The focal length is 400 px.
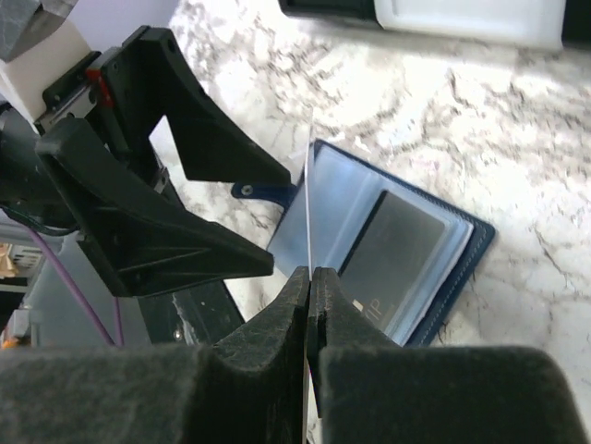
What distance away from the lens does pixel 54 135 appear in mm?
166

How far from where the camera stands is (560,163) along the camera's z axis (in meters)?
0.189

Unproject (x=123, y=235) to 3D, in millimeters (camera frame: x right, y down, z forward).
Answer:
(-84, 7, 206)

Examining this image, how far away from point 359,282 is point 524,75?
6.05 inches

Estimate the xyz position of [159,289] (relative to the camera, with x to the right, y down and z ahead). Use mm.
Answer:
(-73, 37, 225)

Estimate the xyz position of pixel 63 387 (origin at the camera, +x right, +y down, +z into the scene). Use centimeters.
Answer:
(-1.8, 1.3, 3.3)

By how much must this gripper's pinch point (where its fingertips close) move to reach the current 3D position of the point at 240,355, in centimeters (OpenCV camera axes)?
(-1.7, 0.4, -7.7)

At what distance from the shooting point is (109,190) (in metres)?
0.178

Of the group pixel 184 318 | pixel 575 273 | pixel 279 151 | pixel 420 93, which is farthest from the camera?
pixel 184 318

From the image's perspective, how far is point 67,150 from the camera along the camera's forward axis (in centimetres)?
16.4

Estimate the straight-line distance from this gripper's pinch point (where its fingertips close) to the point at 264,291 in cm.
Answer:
19.2

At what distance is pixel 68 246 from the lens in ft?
2.431

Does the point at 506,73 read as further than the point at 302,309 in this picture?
Yes

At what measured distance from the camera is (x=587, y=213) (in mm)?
176

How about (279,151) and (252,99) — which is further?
(252,99)

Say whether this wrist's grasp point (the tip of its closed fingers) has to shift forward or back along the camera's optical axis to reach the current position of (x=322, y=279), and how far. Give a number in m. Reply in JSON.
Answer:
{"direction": "back", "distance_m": 0.024}

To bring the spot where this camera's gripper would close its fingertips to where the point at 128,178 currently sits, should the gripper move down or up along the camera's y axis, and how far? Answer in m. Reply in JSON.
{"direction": "up", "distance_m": 0.039}

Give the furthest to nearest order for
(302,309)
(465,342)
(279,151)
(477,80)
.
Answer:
(279,151)
(477,80)
(465,342)
(302,309)

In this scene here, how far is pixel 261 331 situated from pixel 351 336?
0.019 metres

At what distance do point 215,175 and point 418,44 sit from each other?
16.8cm

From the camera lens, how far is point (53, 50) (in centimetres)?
18.9

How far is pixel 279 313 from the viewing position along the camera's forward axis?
0.098m

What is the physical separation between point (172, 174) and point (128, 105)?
285mm

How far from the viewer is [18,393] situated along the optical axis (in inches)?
1.31

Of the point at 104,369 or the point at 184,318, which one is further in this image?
the point at 184,318

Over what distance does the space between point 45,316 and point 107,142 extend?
66.9 cm

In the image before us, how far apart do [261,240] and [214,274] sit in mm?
127
